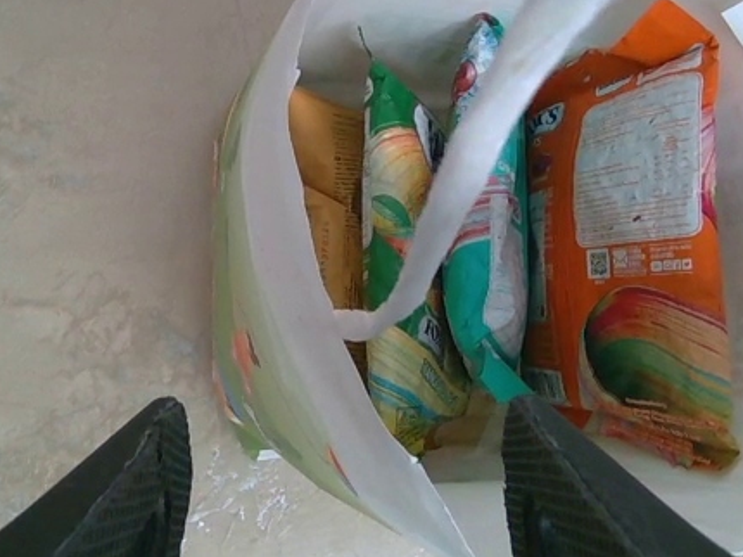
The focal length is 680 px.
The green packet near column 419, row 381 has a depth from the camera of 25.4 centimeters.
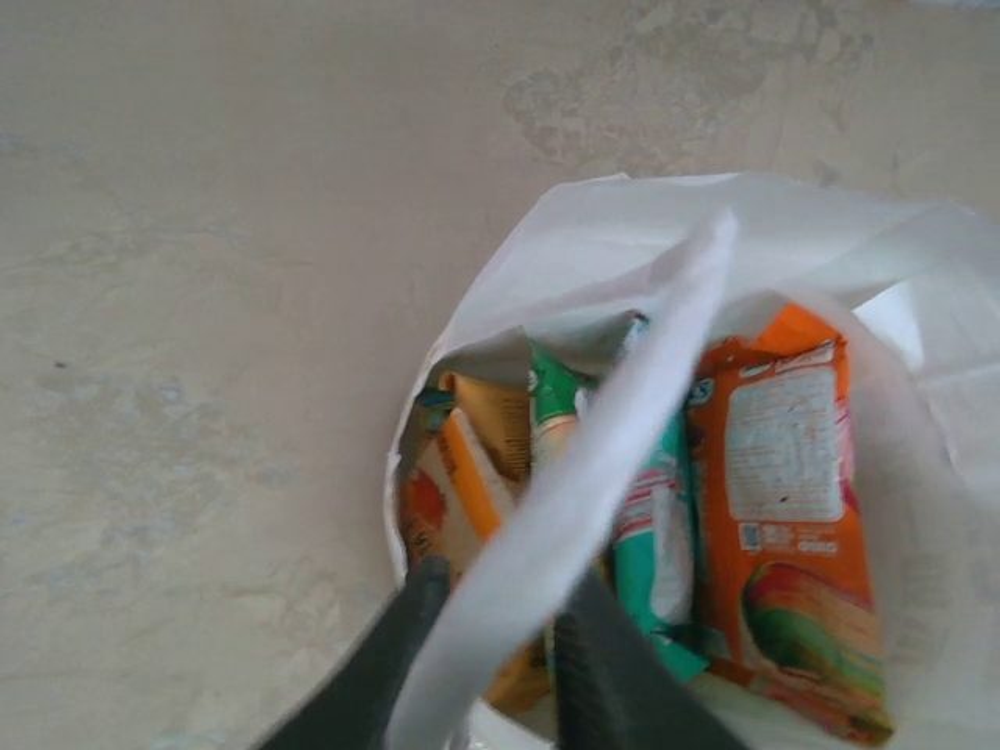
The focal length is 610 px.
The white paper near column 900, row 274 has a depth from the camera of 21.1 centimeters.
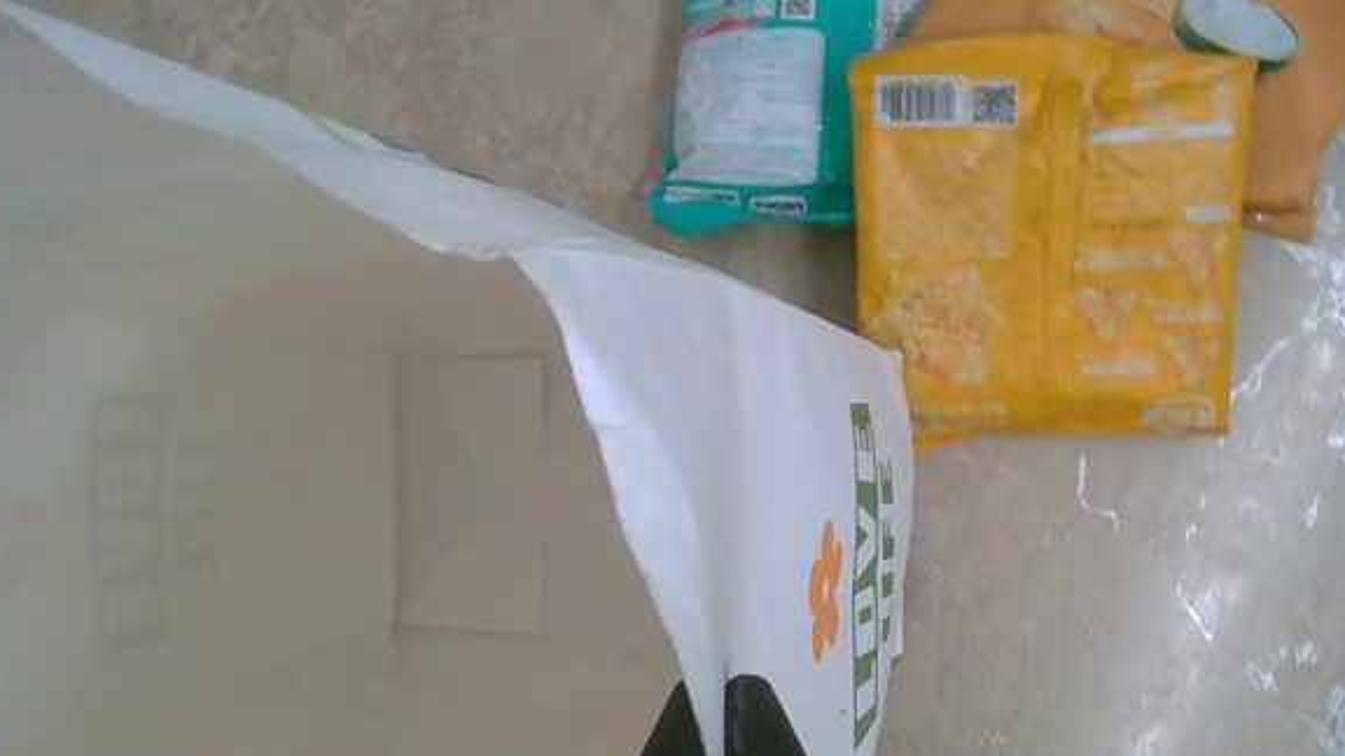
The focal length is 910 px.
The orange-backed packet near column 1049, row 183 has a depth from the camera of 30.5 centimeters.
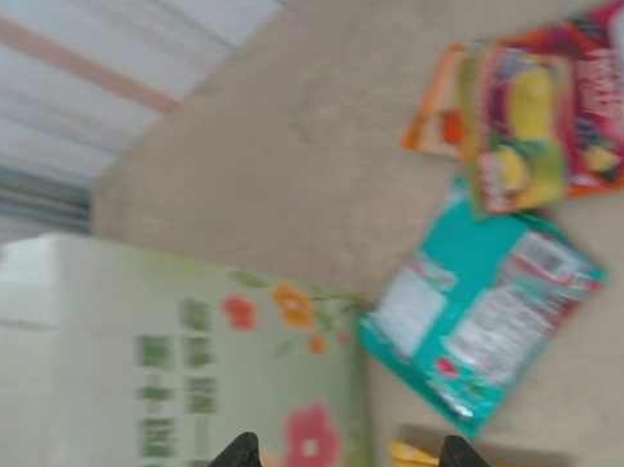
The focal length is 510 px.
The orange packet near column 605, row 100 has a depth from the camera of 32.4 centimeters.
